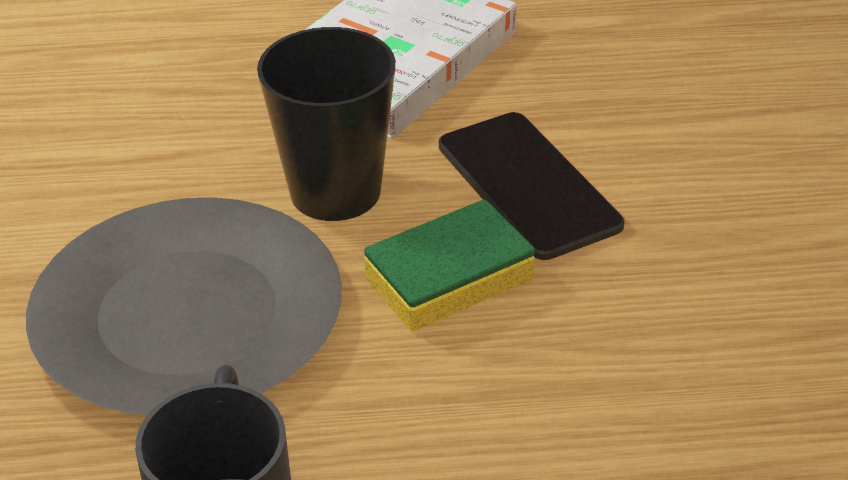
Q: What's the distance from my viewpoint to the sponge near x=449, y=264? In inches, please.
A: 36.4
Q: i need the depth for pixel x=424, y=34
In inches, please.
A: 44.2
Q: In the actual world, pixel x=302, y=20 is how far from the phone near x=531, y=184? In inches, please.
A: 11.2
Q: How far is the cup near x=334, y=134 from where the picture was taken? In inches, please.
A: 36.9
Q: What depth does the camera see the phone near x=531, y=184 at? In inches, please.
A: 39.9
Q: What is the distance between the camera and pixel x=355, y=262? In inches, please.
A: 38.1
